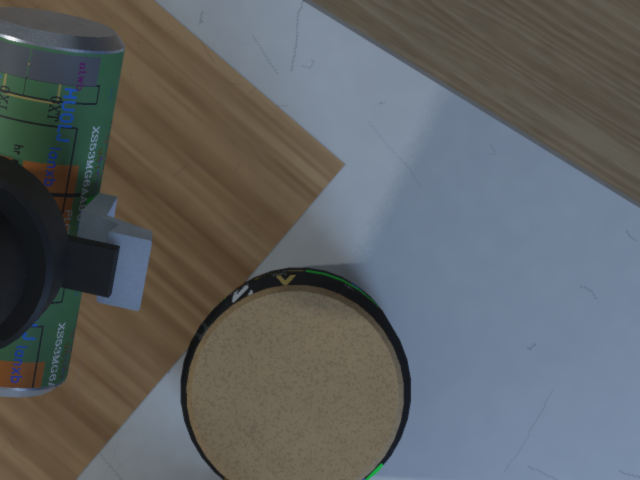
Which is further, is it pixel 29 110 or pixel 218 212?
pixel 218 212

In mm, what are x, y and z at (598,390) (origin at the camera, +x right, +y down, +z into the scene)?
(119, 64, 958)

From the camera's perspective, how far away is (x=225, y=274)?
95.7 cm

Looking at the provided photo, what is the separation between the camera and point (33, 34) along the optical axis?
2.548 feet

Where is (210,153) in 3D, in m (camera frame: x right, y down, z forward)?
(-0.047, -0.037, 0.956)

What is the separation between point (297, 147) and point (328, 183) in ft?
0.066

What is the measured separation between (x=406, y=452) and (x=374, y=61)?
16.7cm

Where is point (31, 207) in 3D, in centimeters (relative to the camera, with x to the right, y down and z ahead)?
(-9.2, -1.0, 71.7)

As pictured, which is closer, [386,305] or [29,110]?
[29,110]

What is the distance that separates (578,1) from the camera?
180.6 cm

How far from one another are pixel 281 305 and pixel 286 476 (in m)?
0.063

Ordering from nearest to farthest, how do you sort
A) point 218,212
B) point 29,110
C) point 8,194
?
point 8,194
point 29,110
point 218,212

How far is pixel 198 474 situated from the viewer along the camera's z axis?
959 millimetres

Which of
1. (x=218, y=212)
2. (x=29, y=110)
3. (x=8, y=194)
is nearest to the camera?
(x=8, y=194)

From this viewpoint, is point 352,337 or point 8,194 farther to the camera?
point 352,337

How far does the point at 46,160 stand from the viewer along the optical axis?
2.578 ft

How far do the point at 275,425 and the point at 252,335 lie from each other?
0.034 meters

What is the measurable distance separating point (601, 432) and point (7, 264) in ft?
1.145

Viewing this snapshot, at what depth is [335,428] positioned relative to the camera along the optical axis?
0.826 meters

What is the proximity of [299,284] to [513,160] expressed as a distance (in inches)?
6.08

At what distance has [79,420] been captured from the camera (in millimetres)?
958

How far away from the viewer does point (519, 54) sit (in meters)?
1.807

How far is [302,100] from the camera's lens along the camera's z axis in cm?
95.6
